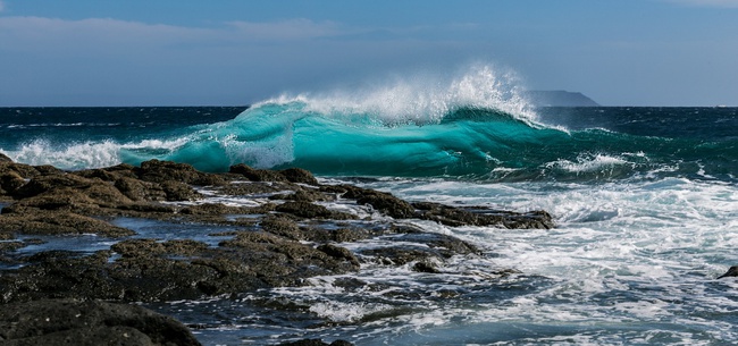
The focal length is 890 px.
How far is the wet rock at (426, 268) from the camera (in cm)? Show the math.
Edges: (412, 268), (439, 270)
True size ≈ 29.1 cm
Size in pixels = √((439 − 412)² + (270 − 268)²) = 27 px
Distance from the camera = focal length × true size ÷ size in pixels = 890 × 29.1 ÷ 27 = 959.2 cm
